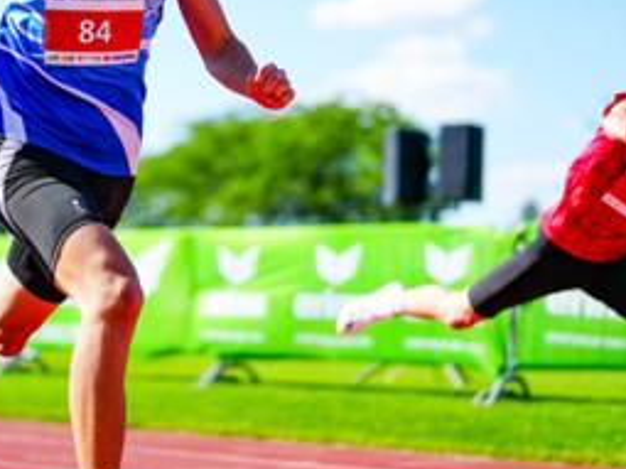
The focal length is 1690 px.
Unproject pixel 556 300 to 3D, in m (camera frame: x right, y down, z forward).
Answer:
(2.23, 0.60, 15.66)

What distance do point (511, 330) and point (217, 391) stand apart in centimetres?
361

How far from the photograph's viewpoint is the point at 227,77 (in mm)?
5608

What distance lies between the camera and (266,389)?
18.3 meters

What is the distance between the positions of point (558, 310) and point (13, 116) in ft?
35.6

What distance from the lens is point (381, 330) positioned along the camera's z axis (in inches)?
674

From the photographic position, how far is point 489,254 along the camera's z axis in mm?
16176

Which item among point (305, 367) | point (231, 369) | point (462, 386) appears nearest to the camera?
point (462, 386)

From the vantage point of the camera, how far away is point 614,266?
26.8 ft

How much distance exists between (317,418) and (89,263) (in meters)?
9.87

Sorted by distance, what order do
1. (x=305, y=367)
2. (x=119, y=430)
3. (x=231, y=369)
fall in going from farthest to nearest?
1. (x=305, y=367)
2. (x=231, y=369)
3. (x=119, y=430)

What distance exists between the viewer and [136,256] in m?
19.7

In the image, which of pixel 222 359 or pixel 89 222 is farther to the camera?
pixel 222 359

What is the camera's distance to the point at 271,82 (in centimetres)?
517

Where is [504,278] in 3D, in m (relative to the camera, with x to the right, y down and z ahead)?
(0.94, 0.22, 8.41)

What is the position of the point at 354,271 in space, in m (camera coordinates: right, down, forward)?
(0.43, 0.38, 17.38)

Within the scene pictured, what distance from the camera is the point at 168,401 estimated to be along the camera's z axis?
16838mm

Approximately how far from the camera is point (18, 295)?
5776 mm

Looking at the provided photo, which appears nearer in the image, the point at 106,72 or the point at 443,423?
the point at 106,72

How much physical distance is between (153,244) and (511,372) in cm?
530

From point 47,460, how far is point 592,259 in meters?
4.77

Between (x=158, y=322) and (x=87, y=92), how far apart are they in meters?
14.0

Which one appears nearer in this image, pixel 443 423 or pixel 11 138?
pixel 11 138
